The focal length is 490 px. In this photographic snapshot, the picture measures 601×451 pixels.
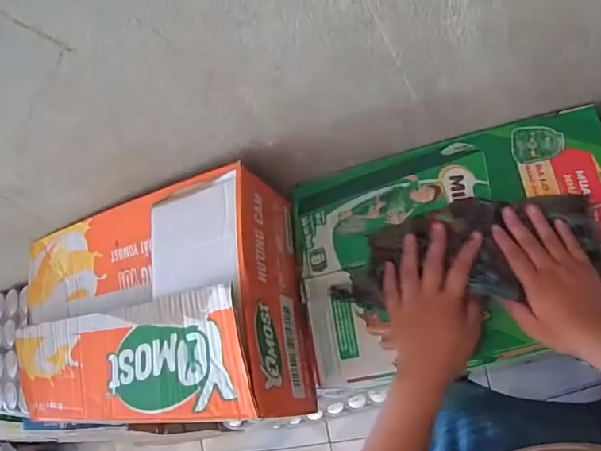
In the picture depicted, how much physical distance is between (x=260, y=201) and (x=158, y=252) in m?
0.130

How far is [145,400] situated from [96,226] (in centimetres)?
23.7

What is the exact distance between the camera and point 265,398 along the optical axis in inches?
17.41

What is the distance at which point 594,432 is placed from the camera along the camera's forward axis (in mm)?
362

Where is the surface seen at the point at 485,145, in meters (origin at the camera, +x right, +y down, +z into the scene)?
(0.213, -0.095, 0.533)

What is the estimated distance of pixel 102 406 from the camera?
1.725ft

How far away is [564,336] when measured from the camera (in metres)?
0.395

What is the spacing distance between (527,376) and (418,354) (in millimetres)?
662

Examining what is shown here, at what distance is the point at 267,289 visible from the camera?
509mm

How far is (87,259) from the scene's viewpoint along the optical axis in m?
0.616

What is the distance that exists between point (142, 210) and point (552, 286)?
1.554ft

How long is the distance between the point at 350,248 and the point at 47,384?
457mm

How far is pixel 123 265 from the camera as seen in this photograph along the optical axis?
59.0 centimetres

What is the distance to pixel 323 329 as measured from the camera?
0.544 metres

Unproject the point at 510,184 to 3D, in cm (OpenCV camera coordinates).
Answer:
(23.2, -4.7, 50.4)

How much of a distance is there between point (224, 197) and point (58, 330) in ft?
0.991

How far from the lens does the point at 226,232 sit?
49.8 centimetres

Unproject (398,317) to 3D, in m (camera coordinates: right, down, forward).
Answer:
(0.098, 0.095, 0.485)
